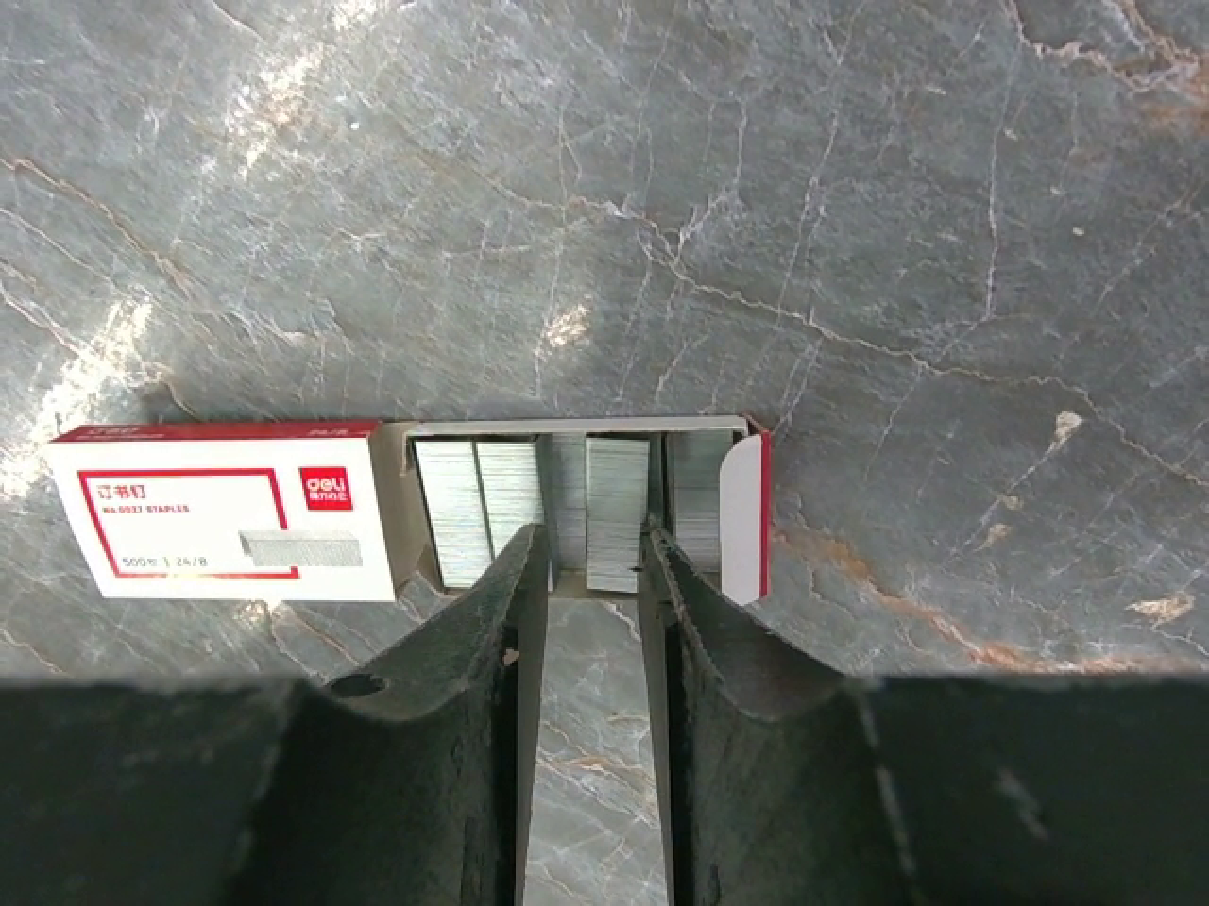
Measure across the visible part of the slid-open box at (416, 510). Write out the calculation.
Actual size ≈ 14.7 cm
Edge pixels: (67, 510), (767, 510)
Size in the image = 767 - 67 = 700 px
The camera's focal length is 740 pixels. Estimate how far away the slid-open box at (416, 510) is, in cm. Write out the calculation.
Distance = focal length · actual size / size in the image = 740 · 14.7 / 700 = 15.5 cm
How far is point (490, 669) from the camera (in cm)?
8.2
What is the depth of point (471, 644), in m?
0.089
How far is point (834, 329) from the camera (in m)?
0.134
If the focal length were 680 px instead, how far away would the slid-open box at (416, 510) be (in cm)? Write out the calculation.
Distance = focal length · actual size / size in the image = 680 · 14.7 / 700 = 14.3 cm
